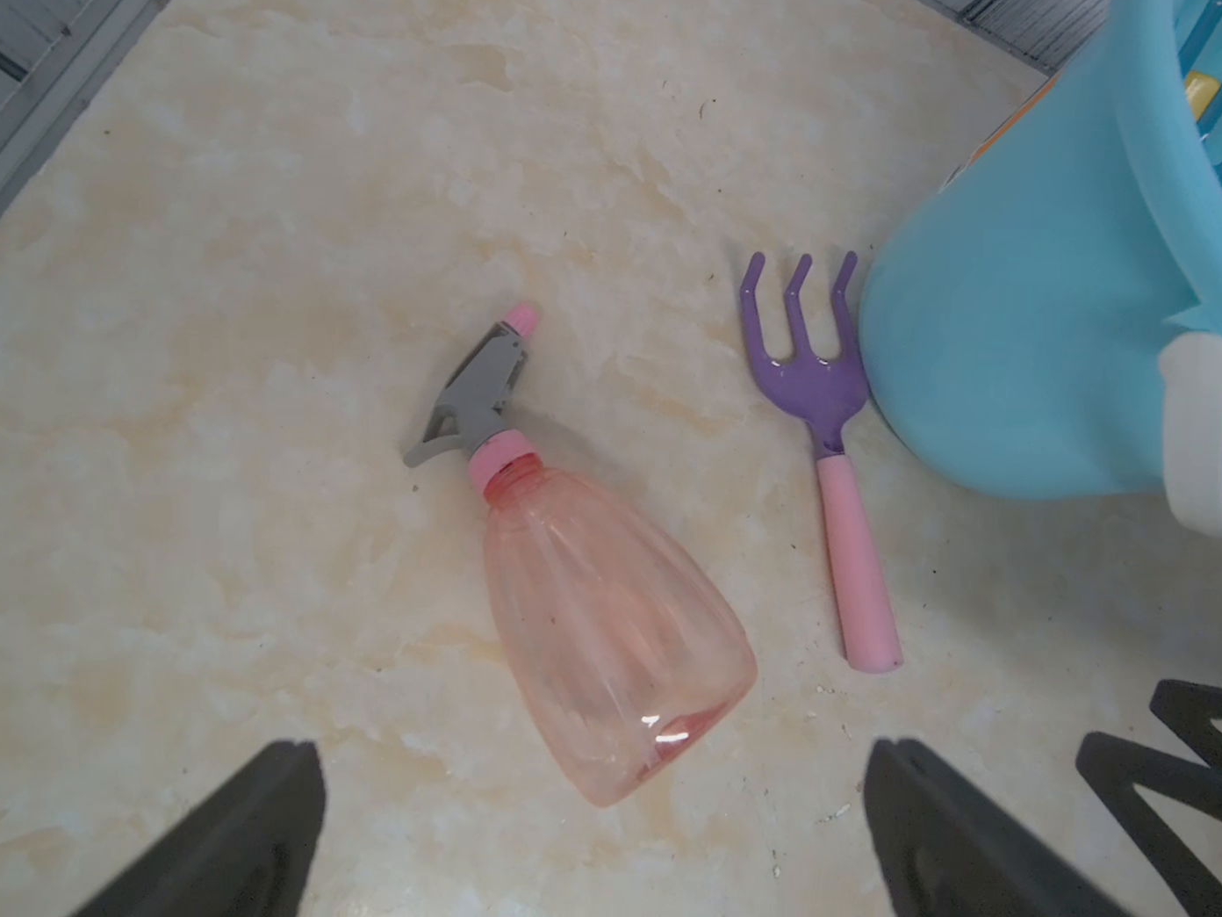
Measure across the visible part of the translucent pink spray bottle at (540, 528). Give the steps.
Actual size ≈ 17.1 cm
Endpoints: (446, 386), (686, 748)
Size in the image = √((686 − 446)² + (748 − 386)²) = 434 px
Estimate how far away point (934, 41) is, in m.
0.426
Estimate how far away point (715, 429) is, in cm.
31.5
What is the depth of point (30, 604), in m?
0.231
